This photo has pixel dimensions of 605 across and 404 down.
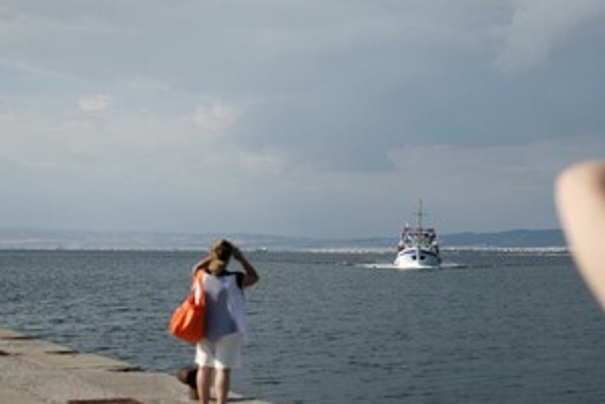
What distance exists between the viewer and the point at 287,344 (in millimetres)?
37192

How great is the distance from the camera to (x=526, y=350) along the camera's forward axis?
3601cm

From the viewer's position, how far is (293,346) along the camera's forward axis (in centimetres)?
3639

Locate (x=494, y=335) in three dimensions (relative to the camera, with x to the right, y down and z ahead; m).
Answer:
(7.44, 5.19, 42.16)

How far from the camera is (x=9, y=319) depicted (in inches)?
1856

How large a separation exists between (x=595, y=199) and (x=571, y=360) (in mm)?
32048

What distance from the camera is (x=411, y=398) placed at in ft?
77.1

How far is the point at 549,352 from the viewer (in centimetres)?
3541

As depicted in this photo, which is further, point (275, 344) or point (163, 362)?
point (275, 344)

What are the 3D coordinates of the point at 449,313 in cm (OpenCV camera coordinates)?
(784, 595, 5821)

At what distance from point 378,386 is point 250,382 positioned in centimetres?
299

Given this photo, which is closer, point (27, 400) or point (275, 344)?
point (27, 400)

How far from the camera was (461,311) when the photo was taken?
60.6m

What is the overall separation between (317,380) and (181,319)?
674 inches

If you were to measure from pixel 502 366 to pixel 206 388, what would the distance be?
70.4ft

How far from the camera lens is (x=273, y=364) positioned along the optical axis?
3059cm

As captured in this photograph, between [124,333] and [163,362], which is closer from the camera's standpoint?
[163,362]

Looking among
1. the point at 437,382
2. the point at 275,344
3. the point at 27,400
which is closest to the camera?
the point at 27,400

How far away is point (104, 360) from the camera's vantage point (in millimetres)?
16241

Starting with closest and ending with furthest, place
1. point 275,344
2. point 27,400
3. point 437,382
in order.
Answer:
point 27,400, point 437,382, point 275,344

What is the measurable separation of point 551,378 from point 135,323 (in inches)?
842

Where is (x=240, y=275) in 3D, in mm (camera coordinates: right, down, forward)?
(-575, 686, 10377)

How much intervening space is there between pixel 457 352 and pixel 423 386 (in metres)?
9.77
